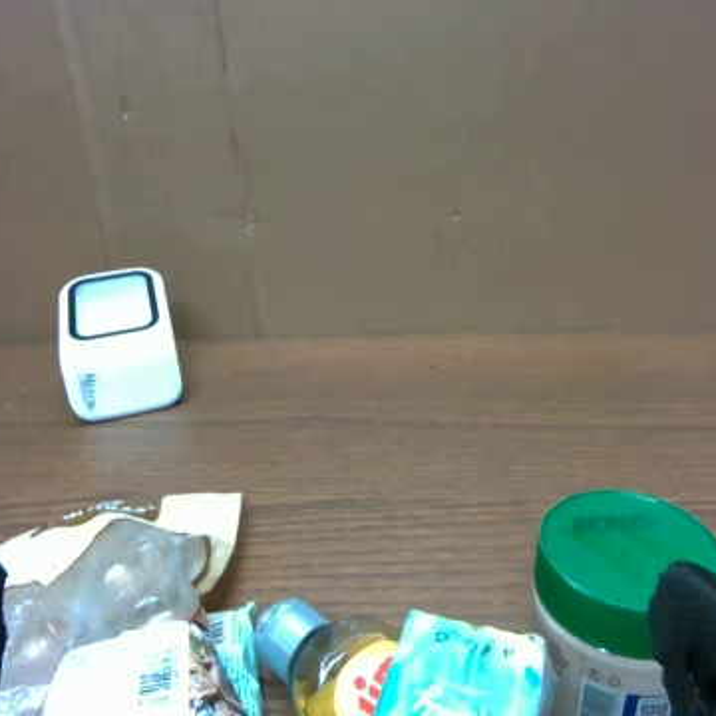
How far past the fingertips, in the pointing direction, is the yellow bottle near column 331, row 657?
around 0.112 meters
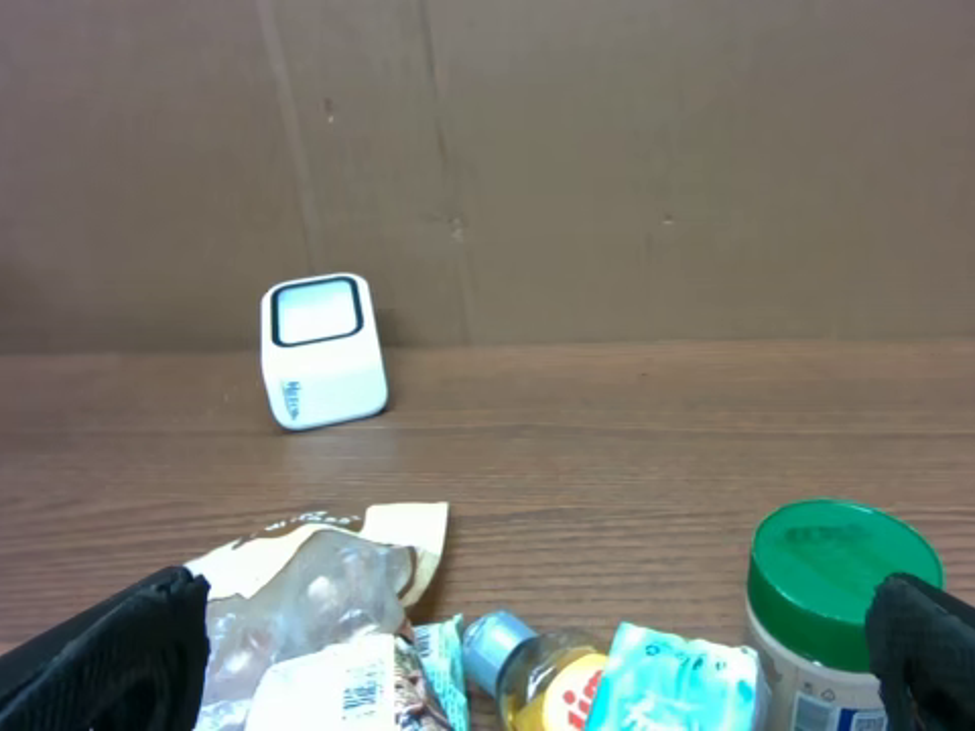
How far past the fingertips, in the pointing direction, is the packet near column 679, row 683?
around 0.077 meters
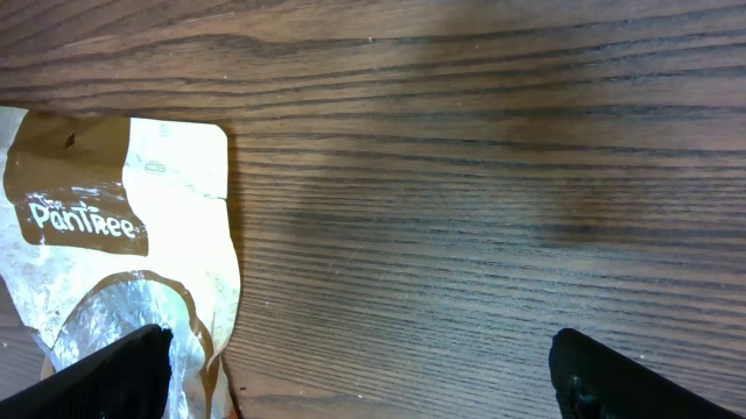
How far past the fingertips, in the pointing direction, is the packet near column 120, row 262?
around 0.077 meters
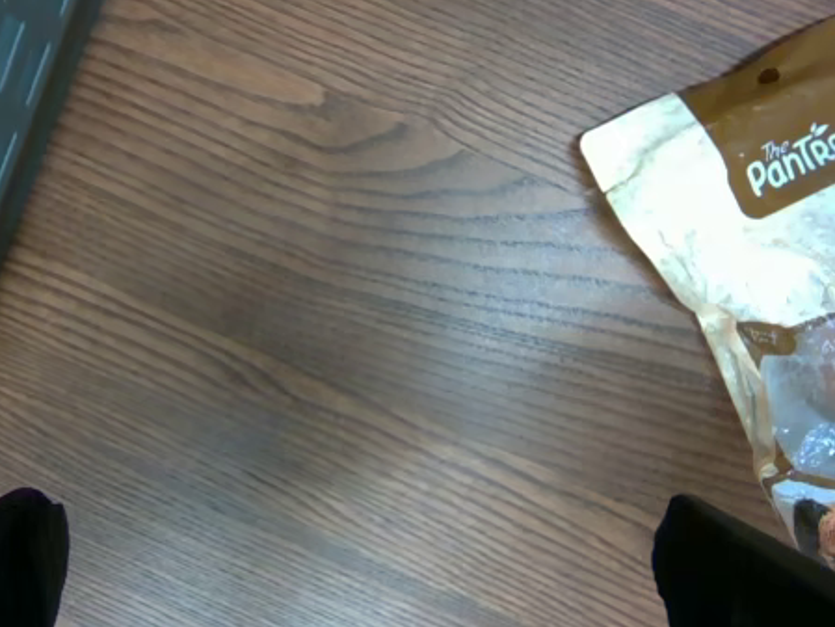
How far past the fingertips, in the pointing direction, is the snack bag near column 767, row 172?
around 0.185 meters
